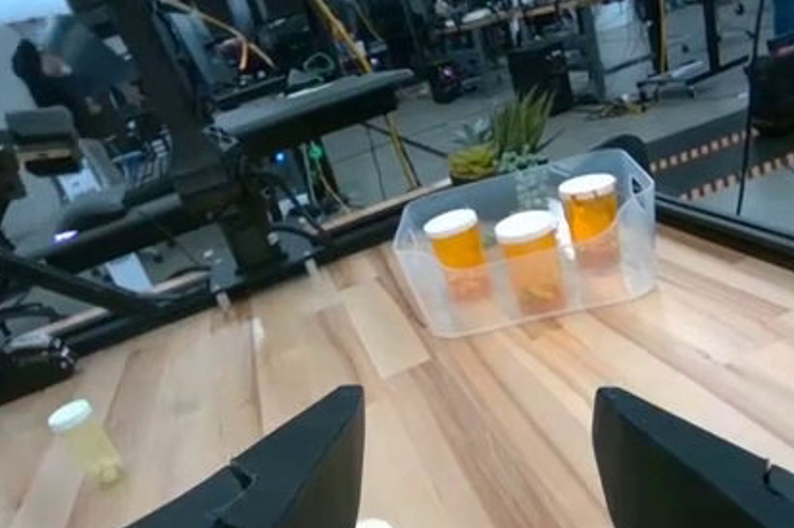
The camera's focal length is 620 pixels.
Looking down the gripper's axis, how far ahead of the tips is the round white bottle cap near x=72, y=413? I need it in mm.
273

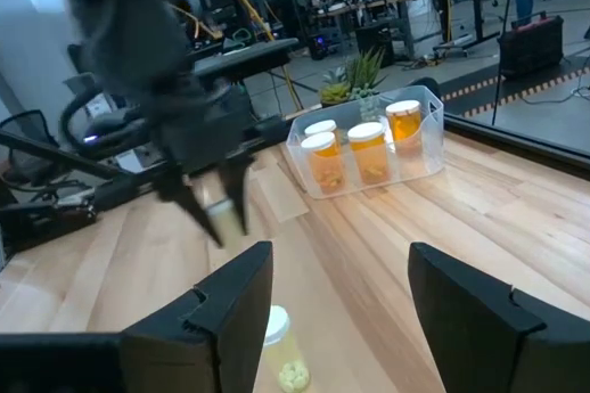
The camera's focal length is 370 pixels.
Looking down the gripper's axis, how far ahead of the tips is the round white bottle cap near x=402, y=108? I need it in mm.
414

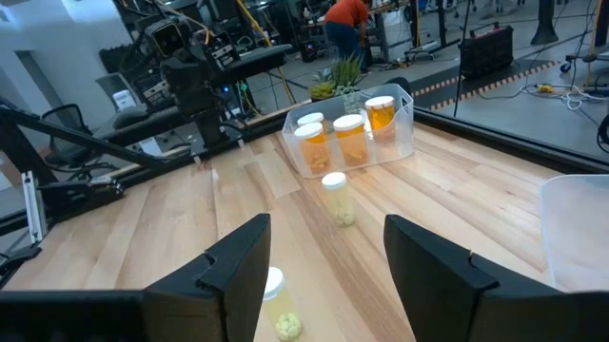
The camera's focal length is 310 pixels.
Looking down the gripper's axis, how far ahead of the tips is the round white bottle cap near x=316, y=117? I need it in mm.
436

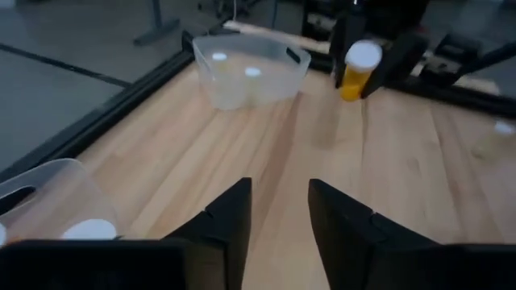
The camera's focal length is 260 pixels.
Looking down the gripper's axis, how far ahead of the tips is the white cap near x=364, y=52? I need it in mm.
134

